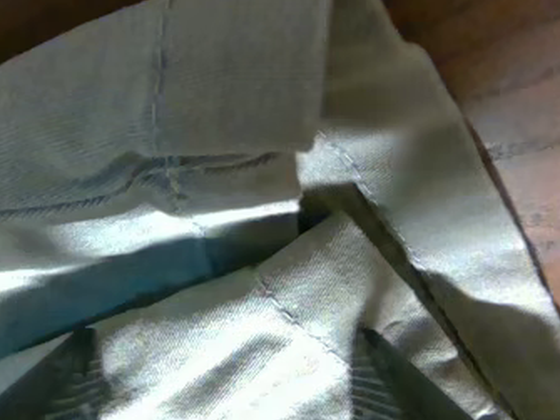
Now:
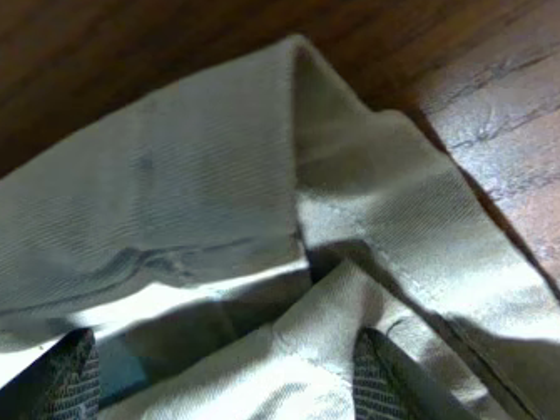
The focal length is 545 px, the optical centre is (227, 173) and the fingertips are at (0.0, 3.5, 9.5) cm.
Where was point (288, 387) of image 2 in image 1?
[263, 340]
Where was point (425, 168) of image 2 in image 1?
[433, 116]
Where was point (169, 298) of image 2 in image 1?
[156, 223]
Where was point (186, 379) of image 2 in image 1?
[157, 310]
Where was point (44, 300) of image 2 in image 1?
[25, 204]
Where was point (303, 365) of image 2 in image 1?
[281, 317]
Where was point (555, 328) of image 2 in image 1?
[526, 296]
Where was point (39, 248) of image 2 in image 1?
[28, 143]
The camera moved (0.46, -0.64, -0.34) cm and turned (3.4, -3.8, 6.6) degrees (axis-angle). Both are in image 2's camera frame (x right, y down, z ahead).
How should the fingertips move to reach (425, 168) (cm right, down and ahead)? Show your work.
Match in image 1: (433, 116)
Lens distortion: small
Corrected for the turn = (433, 116) rotated by (-3.4, 3.8, -6.6) degrees = (468, 121)
Parallax in y = 121 - 168 = -47 px
Pixels from centre = 121 - 173 = -52 px
Depth = (focal length * move down - pixels from centre * move ahead) / parallax = (545 * (-0.64) - (-52) * (-0.34)) / (-47) = (-348.8 - 17.68) / (-47) = -366.48 / (-47) = 7.8 cm
Right of the camera = (x - centre x) * depth / focal length = (425 - 227) * 7.8 / 545 = 2.8 cm
Down from the camera = (y - centre y) * depth / focal length = (168 - 173) * 7.8 / 545 = -0.1 cm
Offset = (right, down, depth) - fingertips = (2.8, -0.1, 7.8) - (0.0, 3.5, 9.5) = (2.8, -3.6, -1.7) cm
Would the fingertips close on that exact spot? no
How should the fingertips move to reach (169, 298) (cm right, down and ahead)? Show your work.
Match in image 1: (156, 223)
Lens distortion: small
Corrected for the turn = (156, 223) rotated by (-3.4, 3.8, -6.6) degrees = (200, 261)
Parallax in y = 261 - 298 = -37 px
Pixels from centre = 261 - 173 = 88 px
Depth = (focal length * move down - pixels from centre * move ahead) / parallax = (545 * (-0.64) - 88 * (-0.34)) / (-37) = (-348.8 - (-29.92)) / (-37) = -318.88 / (-37) = 8.6 cm
Right of the camera = (x - centre x) * depth / focal length = (169 - 227) * 8.6 / 545 = -0.9 cm
Down from the camera = (y - centre y) * depth / focal length = (298 - 173) * 8.6 / 545 = 2.0 cm
Offset = (right, down, depth) - fingertips = (-0.9, 2.0, 8.6) - (0.0, 3.5, 9.5) = (-0.9, -1.5, -0.9) cm
Would the fingertips close on that exact spot? maybe
